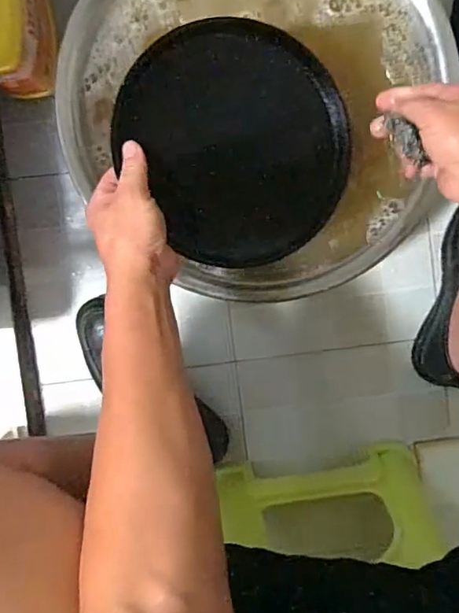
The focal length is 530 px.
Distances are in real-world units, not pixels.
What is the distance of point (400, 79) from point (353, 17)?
0.295ft

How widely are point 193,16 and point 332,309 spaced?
43.9 centimetres

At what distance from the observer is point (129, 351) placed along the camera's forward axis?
1.360ft

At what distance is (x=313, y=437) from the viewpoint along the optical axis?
2.603ft

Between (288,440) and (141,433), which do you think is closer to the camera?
(141,433)

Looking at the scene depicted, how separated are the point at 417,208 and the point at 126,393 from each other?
406mm

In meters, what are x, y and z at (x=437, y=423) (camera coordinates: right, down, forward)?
(0.305, 0.167, 0.798)

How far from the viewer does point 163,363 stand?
0.412m

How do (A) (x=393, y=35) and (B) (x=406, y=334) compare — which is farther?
(B) (x=406, y=334)

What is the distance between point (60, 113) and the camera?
581mm

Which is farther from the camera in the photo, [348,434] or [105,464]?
[348,434]

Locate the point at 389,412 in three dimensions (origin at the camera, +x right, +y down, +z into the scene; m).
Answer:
(0.235, 0.151, 0.797)

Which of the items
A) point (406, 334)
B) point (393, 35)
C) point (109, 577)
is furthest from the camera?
point (406, 334)

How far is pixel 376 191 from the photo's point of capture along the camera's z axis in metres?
0.599

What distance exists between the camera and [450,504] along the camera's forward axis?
0.727 metres

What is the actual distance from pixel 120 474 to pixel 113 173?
0.825ft

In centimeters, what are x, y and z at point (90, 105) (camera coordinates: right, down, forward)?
(-16.3, -23.8, 59.6)

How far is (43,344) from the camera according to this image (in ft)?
2.610

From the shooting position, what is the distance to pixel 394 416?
31.38 inches

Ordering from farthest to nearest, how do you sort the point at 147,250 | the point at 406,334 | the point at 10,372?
the point at 406,334
the point at 10,372
the point at 147,250

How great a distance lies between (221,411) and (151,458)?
0.405 meters

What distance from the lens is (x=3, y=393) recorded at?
29.86 inches

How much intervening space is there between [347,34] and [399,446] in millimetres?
566
